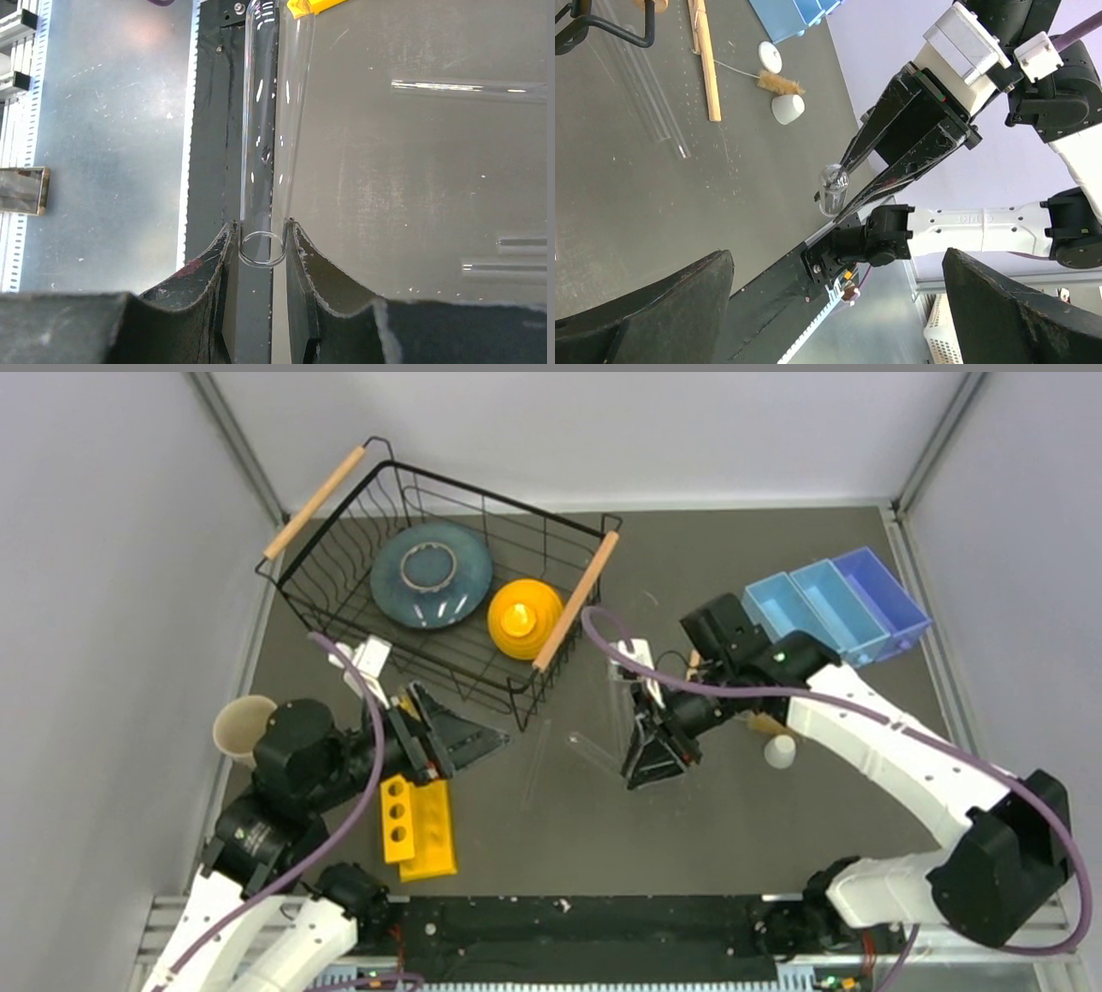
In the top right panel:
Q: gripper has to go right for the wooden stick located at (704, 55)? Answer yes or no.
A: no
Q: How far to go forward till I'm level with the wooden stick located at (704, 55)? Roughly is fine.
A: Still 36 cm.
